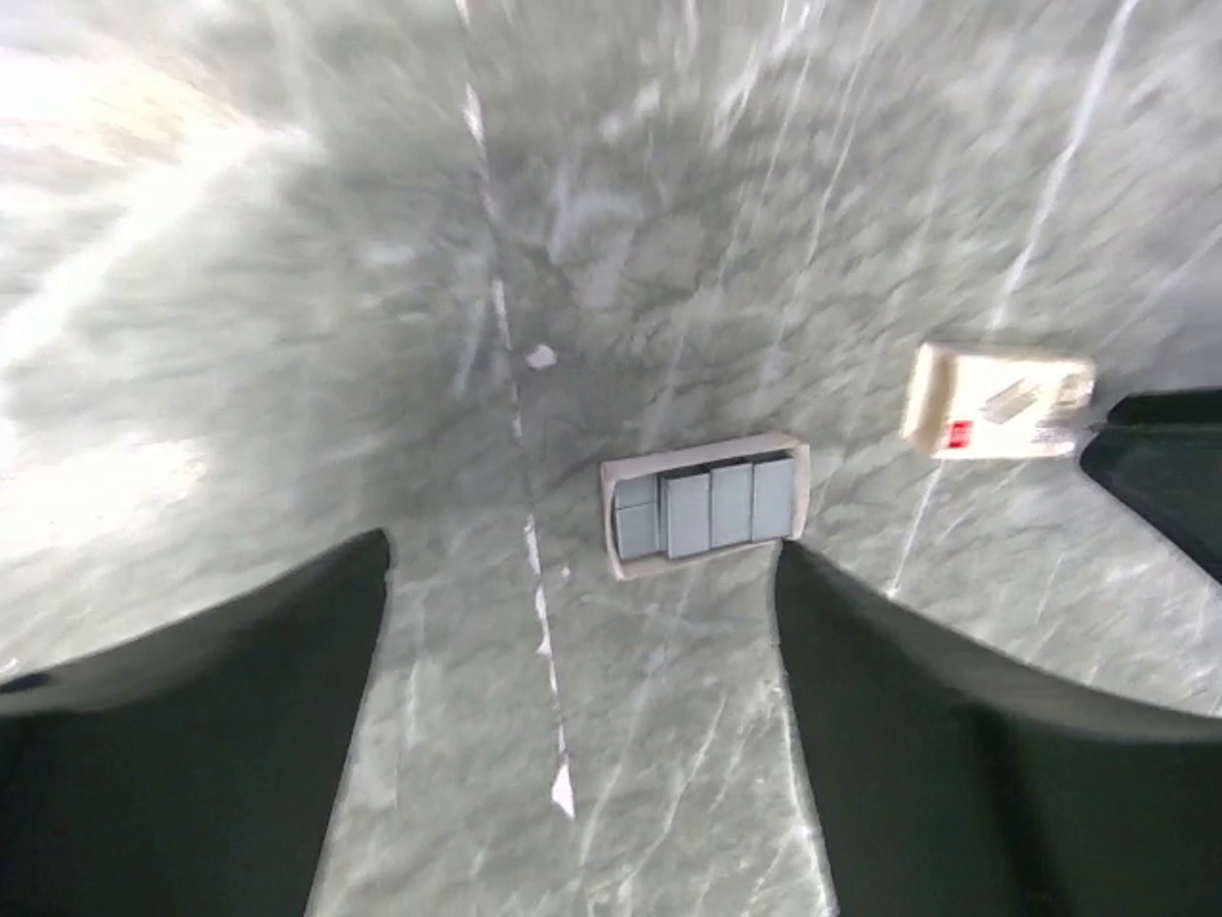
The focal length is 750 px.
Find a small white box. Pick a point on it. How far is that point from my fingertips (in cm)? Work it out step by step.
Where the fingertips would meet: pixel (578, 552), depth ~ 14.9 cm
Small white box: pixel (982, 402), depth ~ 22.0 cm
Ahead = object depth - fingertip depth = 22.0 - 14.9 = 7.1 cm
Right of the fingertips ~ 11.6 cm
Down from the fingertips ~ -3.6 cm
Straight-line distance = sqrt(ahead**2 + right**2 + down**2) = sqrt(7.1**2 + 11.6**2 + (-3.6)**2) = 14.1 cm
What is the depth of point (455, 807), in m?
0.225
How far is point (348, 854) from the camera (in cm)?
21.8
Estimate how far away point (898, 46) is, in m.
0.192
